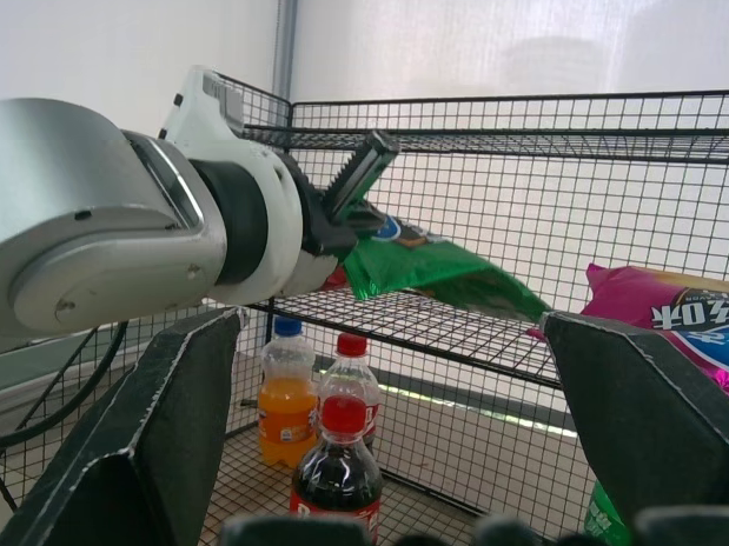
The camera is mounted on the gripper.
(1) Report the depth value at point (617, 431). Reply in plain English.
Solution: 7.7 cm from the camera.
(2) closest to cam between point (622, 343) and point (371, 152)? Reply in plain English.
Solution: Point (622, 343) sits closer.
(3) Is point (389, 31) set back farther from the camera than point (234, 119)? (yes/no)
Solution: yes
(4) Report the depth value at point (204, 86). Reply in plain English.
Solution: Roughly 20.0 cm from the viewpoint.
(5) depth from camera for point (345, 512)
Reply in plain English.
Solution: That's 28.8 cm.
